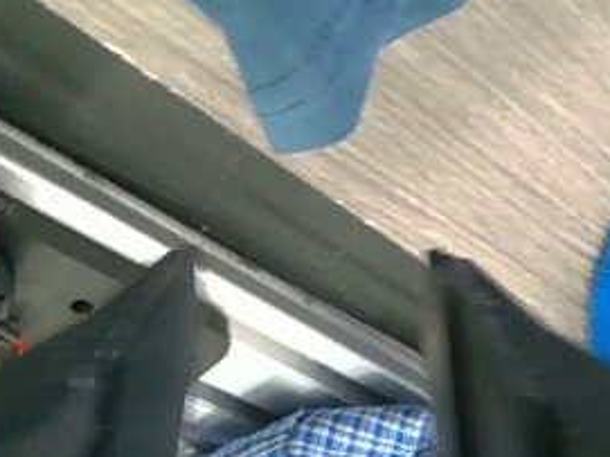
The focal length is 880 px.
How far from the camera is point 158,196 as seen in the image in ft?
0.877

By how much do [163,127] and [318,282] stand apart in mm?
84

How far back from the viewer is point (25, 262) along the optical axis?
9.85 inches

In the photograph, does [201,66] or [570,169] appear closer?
[201,66]

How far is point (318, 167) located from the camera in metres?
0.246

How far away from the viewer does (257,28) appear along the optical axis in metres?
0.177

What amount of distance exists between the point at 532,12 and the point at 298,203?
9.3cm

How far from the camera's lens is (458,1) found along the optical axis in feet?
0.695

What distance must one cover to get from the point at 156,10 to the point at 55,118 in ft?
0.178

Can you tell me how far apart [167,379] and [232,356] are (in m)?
0.177

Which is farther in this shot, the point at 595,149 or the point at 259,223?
the point at 259,223

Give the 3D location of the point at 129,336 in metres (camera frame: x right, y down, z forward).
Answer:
(-0.020, 0.012, 0.101)

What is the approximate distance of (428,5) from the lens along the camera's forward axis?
211 millimetres

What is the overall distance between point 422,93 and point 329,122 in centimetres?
5.6

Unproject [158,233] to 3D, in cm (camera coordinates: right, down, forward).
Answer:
(-4.3, 0.1, 26.3)

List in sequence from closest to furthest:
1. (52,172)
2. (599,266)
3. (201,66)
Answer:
(201,66), (52,172), (599,266)

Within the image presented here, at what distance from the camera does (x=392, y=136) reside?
9.56 inches

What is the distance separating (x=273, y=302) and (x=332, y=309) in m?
0.029

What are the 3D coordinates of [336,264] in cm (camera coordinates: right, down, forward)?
(1.1, 1.1, 29.5)

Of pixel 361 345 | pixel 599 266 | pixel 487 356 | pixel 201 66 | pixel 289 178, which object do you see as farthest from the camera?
pixel 361 345

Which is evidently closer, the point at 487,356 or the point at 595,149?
the point at 487,356

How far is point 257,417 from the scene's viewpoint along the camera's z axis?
320mm

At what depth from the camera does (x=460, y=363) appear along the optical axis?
0.127 metres
